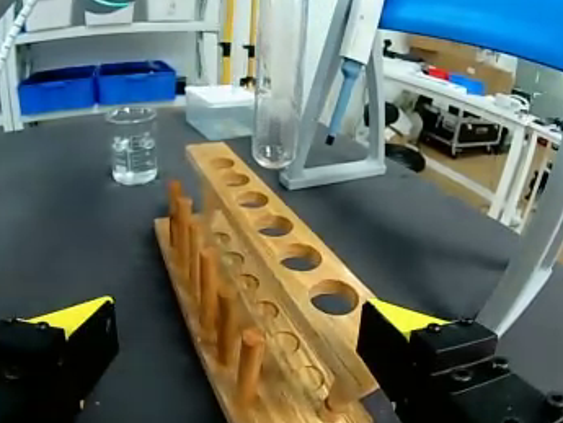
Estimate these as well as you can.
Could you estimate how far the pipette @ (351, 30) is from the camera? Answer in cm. It's about 29.5cm away.
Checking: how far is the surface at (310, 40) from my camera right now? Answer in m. It's about 2.501m away.
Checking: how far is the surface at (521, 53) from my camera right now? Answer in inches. It's roughly 7.5in from the lens.
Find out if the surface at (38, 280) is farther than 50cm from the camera no
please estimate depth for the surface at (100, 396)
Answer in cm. Looks like 16.3cm.
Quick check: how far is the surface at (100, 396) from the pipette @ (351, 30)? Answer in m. Somewhere around 0.360m.
